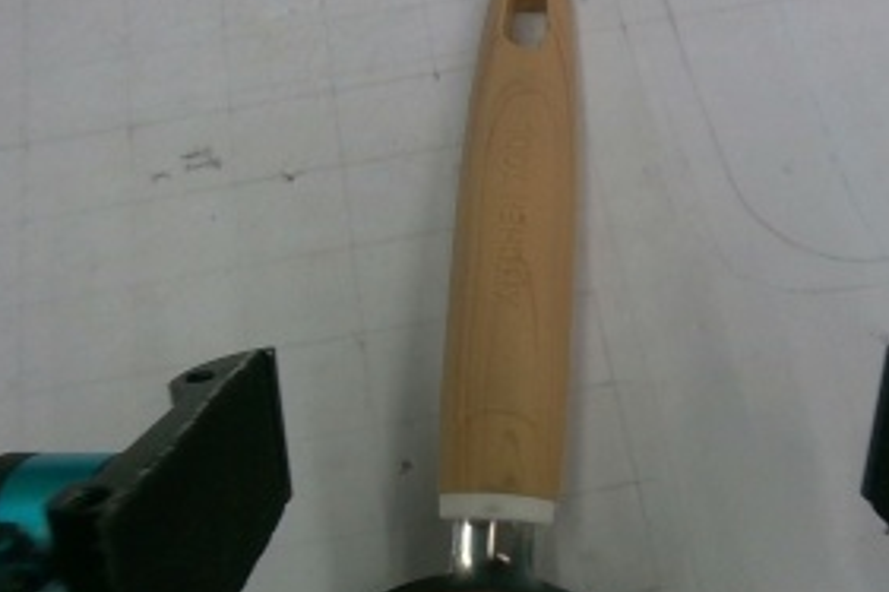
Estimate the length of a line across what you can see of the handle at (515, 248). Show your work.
Real span ≈ 2.2 cm
Edges: (454, 244), (574, 252)
Apparent span = √((574 − 454)² + (252 − 244)²) = 120 px
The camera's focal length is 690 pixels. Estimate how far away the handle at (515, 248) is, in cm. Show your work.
Distance = focal length × real span / apparent span = 690 × 2.2 / 120 = 12.7 cm
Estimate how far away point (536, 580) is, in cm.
11.6
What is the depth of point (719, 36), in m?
0.155
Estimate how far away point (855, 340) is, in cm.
13.6
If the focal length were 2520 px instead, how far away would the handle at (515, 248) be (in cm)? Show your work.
Distance = focal length × real span / apparent span = 2520 × 2.2 / 120 = 46.2 cm
